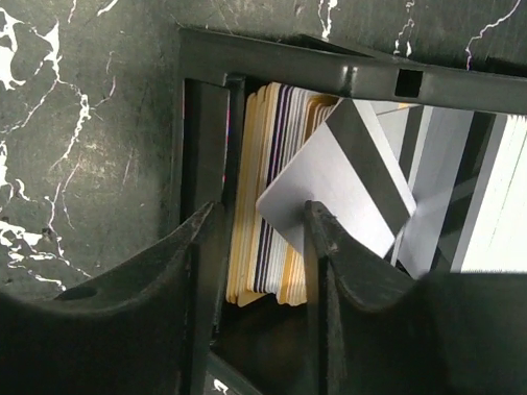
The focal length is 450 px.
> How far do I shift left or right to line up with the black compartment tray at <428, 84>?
Lining my fingers up with the black compartment tray at <428, 84> takes a sideways move of 4.4 centimetres right.
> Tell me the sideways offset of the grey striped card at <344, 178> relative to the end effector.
To be in line with the grey striped card at <344, 178>, the fingertips should slide 3.0 centimetres right.
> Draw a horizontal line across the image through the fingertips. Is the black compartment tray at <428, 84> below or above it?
The black compartment tray at <428, 84> appears above the fingertips in the image.
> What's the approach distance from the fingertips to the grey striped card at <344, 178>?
The forward distance from the fingertips along the gripper's pointing direction to the grey striped card at <344, 178> is 1.8 centimetres.
